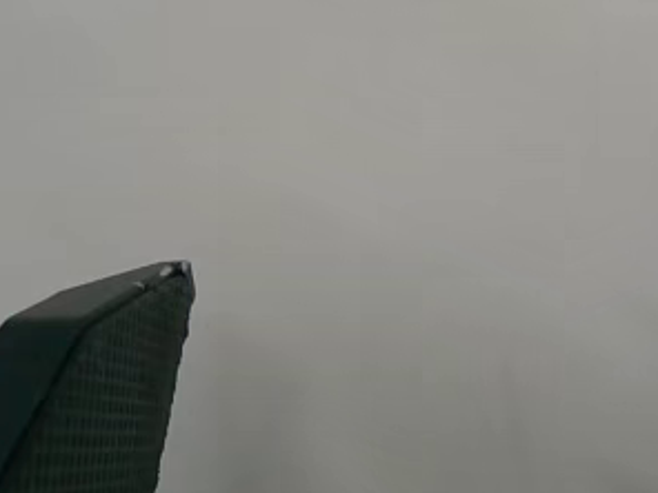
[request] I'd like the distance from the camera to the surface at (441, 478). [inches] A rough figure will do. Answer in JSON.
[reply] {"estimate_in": 5}
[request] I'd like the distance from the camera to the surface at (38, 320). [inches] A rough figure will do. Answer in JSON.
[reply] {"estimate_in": 3}
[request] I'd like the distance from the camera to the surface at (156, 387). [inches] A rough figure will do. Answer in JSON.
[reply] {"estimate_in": 4}
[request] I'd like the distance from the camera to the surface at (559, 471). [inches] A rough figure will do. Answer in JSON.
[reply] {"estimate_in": 5}
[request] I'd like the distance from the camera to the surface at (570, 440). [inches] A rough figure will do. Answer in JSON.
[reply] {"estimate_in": 5}
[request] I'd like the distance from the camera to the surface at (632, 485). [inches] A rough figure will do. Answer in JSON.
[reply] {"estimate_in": 5}
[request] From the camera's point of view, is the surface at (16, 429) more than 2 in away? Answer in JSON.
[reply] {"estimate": true}
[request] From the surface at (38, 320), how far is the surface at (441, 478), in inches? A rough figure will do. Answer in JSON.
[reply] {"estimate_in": 3}
